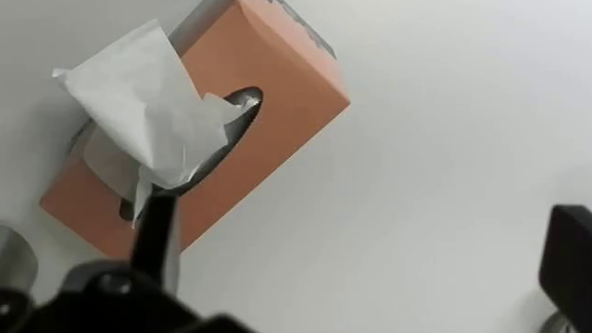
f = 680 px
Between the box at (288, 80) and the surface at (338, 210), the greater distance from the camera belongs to the surface at (338, 210).
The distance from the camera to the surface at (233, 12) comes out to 47 cm.
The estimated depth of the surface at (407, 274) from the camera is 74 cm.
